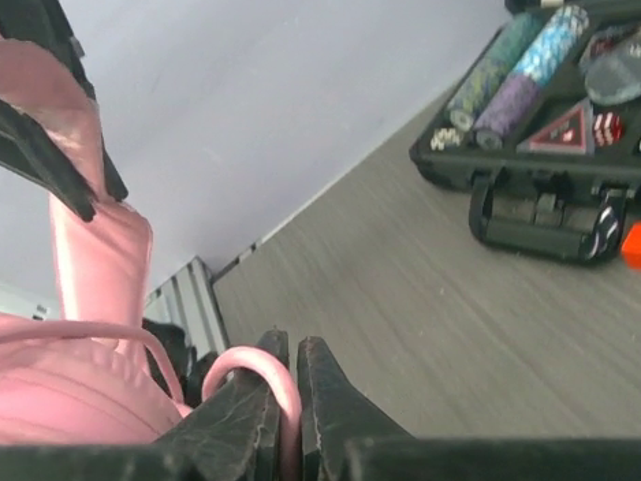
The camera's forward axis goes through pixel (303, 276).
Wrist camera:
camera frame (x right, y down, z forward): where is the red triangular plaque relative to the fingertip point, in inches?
(8.8, -5.4, 13.6)

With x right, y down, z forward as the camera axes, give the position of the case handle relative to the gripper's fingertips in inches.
(7.7, -2.0, 13.1)

